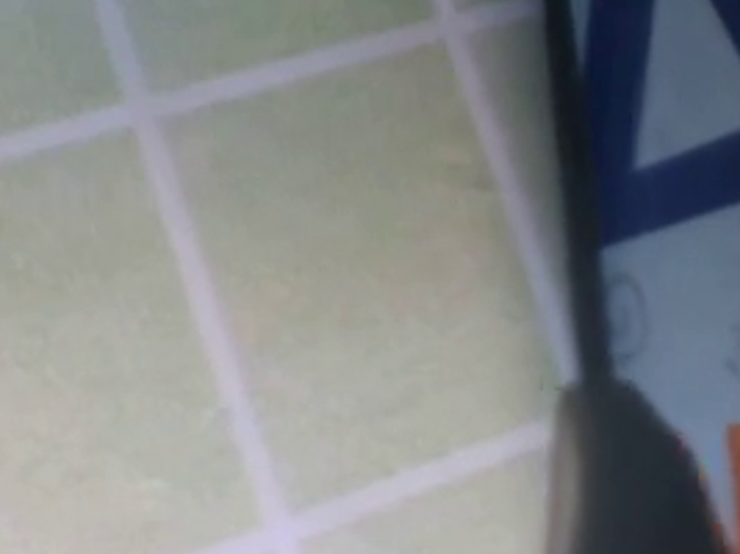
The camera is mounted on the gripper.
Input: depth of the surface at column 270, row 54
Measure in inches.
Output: 7.2 inches
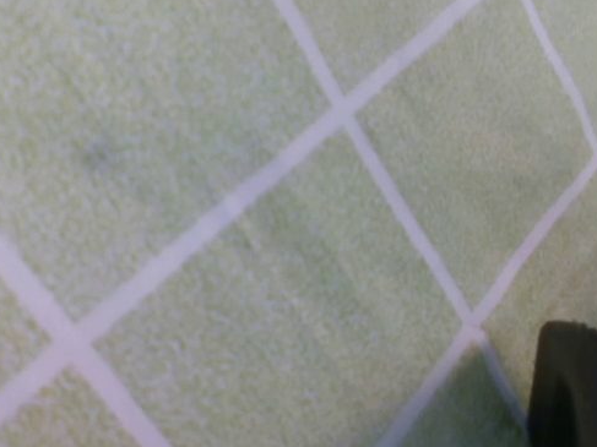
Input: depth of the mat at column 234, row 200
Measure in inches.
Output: 3.5 inches
